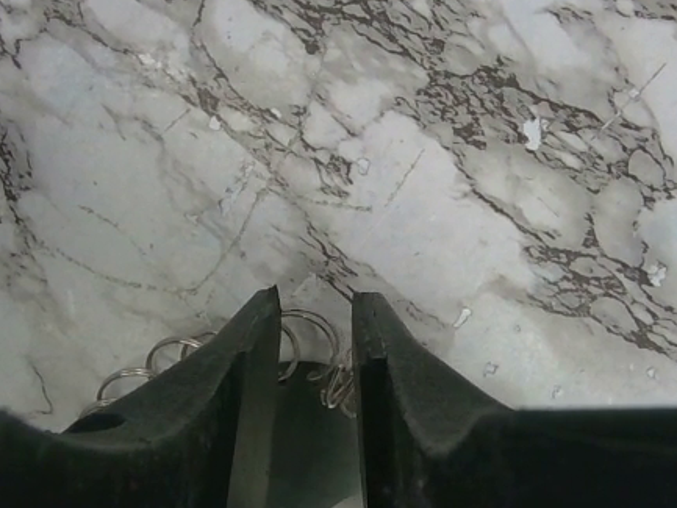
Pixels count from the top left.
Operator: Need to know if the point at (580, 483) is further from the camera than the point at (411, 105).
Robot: No
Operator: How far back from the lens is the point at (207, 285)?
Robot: About 175 millimeters
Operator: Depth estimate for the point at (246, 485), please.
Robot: About 103 millimeters
